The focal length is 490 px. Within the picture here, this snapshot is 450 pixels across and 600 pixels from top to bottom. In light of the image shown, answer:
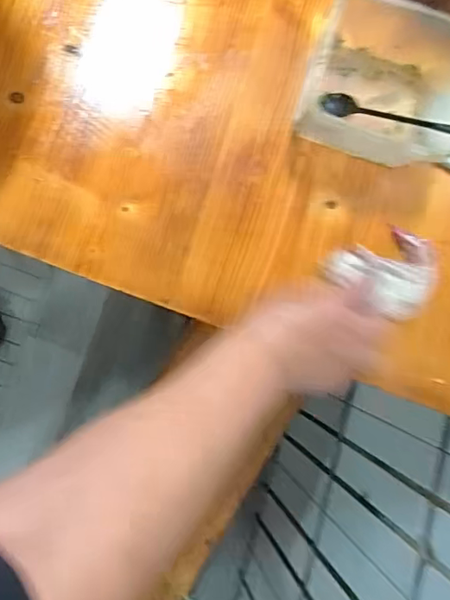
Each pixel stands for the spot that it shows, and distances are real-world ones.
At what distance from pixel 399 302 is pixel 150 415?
11.35 inches

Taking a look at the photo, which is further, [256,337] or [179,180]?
[179,180]

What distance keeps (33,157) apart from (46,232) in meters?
0.078

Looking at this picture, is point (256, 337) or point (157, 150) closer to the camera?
point (256, 337)

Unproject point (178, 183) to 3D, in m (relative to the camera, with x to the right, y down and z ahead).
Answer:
(-0.049, -0.123, 0.493)

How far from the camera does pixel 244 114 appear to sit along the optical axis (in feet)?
1.639

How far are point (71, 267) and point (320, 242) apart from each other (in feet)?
0.815

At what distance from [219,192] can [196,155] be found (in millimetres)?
45

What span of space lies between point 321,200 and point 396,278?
9.7cm

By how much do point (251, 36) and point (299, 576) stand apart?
3.127 feet

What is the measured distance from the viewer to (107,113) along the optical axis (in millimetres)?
468

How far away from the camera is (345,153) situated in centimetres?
52.5

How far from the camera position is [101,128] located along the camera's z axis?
1.528 ft

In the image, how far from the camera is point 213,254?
503mm

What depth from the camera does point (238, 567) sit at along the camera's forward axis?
1163mm

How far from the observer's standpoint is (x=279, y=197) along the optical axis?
0.514 m

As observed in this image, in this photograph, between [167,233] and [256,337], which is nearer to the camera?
[256,337]

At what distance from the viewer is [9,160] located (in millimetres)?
446

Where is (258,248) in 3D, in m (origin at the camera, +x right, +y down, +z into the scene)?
(0.029, -0.059, 0.510)

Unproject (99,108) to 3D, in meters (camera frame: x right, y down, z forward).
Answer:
(-0.128, -0.199, 0.464)

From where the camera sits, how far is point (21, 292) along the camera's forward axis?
3.527ft
